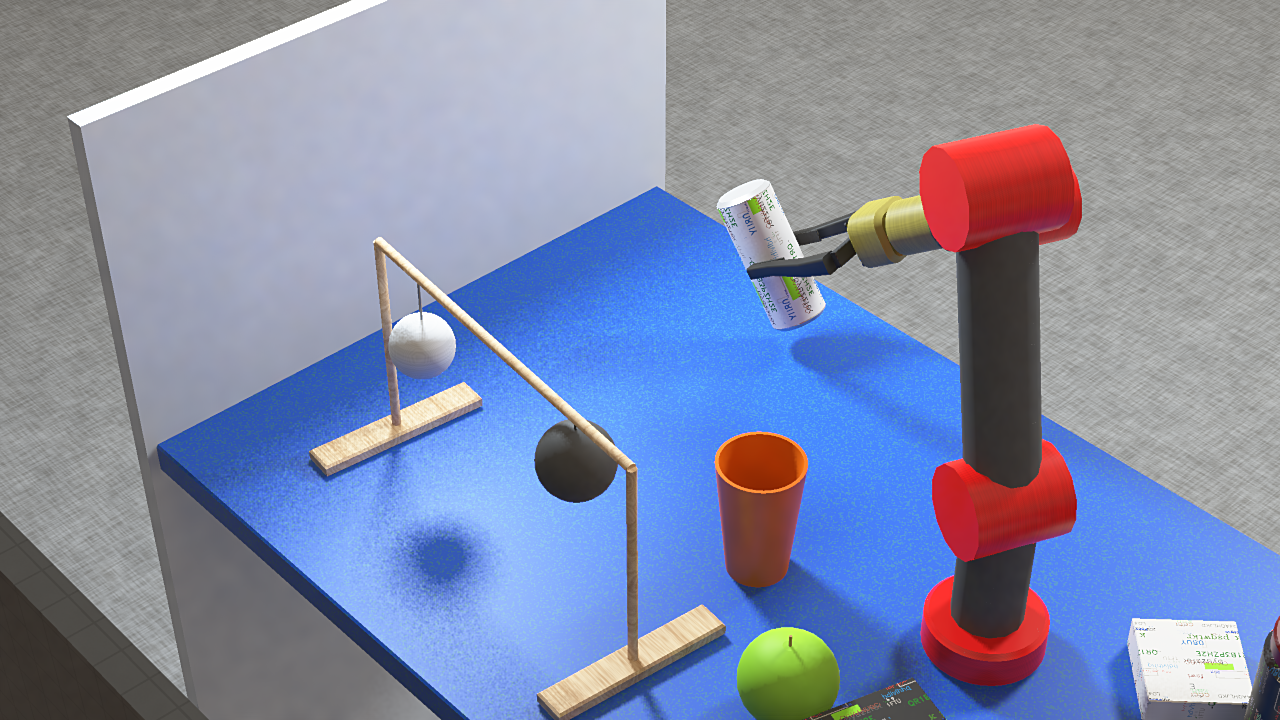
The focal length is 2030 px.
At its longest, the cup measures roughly 0.13 m.
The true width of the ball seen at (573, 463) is 0.06 m.
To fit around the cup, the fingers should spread 0.06 m.
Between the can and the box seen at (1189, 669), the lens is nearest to the box.
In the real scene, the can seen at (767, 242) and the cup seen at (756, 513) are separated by 0.33 m, point to point.
